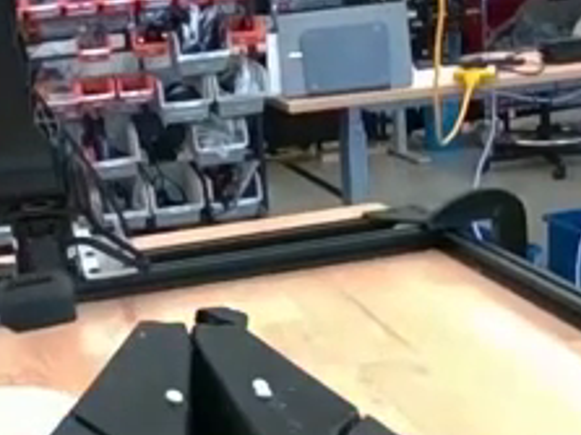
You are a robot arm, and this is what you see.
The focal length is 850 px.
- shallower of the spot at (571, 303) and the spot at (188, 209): the spot at (571, 303)
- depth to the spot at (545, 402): 534 millimetres
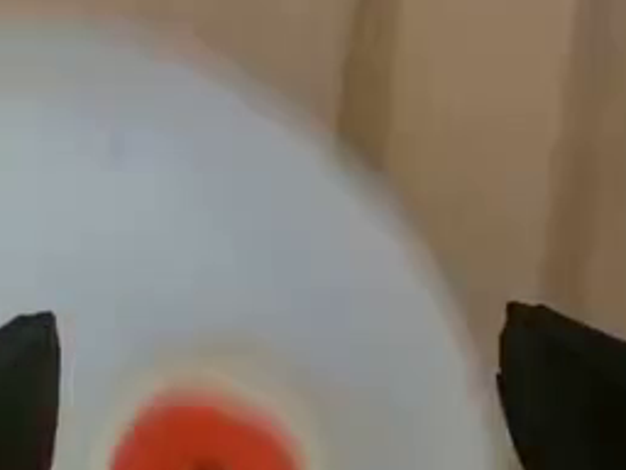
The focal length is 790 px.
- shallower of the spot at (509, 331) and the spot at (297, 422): the spot at (509, 331)
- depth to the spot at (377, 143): 175 millimetres
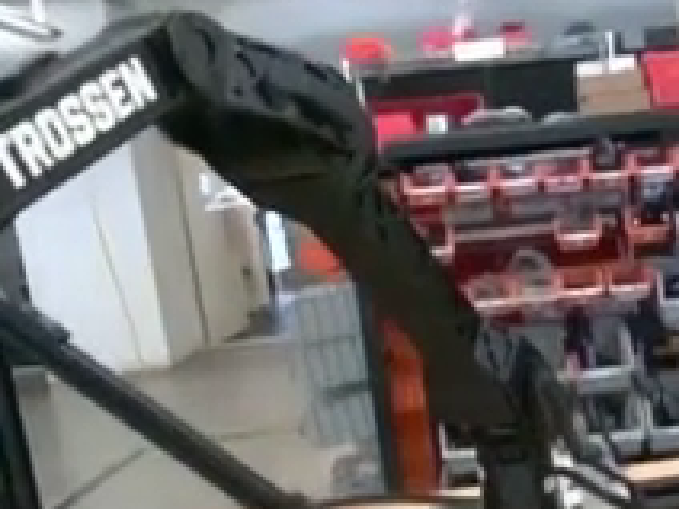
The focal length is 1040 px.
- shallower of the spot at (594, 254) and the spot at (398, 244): the spot at (398, 244)
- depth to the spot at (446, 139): 2309 millimetres
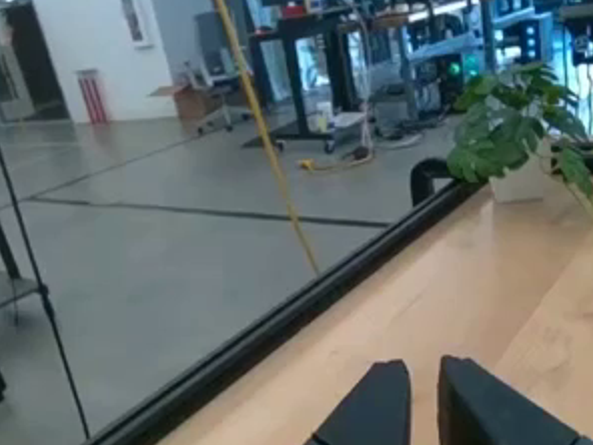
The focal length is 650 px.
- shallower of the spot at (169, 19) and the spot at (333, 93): the spot at (333, 93)
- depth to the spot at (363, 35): 3792 millimetres
